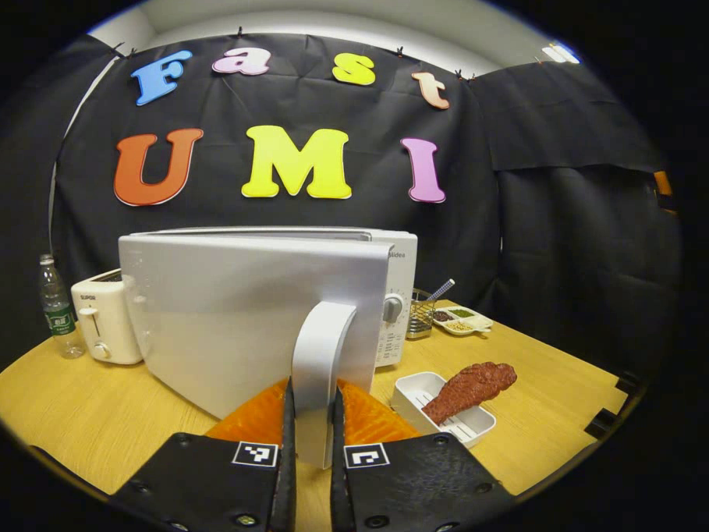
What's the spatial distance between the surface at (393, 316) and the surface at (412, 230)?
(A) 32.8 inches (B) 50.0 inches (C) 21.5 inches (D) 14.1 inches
(C) 21.5 inches
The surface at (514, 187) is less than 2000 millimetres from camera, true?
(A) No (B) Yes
(B) Yes
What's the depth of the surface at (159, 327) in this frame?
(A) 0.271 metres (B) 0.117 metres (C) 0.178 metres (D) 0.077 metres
(C) 0.178 metres
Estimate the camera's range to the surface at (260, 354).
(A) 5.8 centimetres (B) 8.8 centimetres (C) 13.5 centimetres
(C) 13.5 centimetres
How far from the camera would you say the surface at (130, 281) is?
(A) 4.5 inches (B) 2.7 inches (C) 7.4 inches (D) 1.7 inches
(C) 7.4 inches
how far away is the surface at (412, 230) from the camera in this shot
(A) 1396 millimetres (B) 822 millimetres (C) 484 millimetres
(B) 822 millimetres
